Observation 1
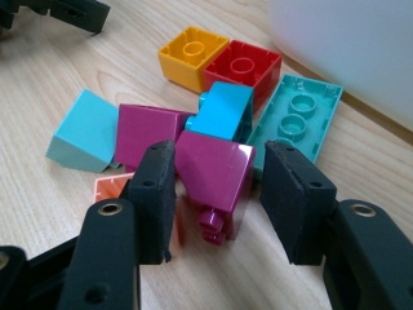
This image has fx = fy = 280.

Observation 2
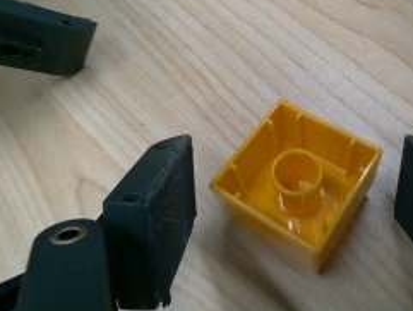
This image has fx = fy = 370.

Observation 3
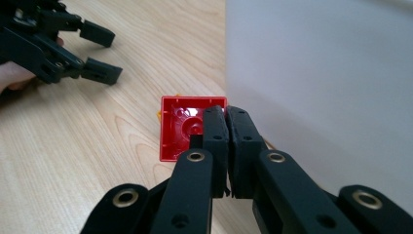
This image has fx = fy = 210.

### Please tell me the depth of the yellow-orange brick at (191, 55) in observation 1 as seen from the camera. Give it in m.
0.163

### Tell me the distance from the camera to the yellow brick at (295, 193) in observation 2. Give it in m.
0.087

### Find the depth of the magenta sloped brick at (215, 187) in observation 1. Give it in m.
0.088

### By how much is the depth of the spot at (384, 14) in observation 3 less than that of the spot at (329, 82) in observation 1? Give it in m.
0.083

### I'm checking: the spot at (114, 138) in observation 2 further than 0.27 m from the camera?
no

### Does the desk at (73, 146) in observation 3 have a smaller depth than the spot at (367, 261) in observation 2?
no

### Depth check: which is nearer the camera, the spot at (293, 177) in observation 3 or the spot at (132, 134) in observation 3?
spot at (293, 177) in observation 3

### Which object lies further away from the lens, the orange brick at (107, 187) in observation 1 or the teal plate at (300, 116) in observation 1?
teal plate

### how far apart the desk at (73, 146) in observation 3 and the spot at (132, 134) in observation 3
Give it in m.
0.059

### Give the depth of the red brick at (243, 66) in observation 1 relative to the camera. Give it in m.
0.157

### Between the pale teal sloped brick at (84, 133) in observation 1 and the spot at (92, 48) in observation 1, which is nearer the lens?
pale teal sloped brick at (84, 133) in observation 1

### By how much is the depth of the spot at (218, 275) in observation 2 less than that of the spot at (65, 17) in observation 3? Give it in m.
0.145

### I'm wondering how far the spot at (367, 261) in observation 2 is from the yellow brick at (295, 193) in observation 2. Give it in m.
0.031

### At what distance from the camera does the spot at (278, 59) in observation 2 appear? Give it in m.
0.139

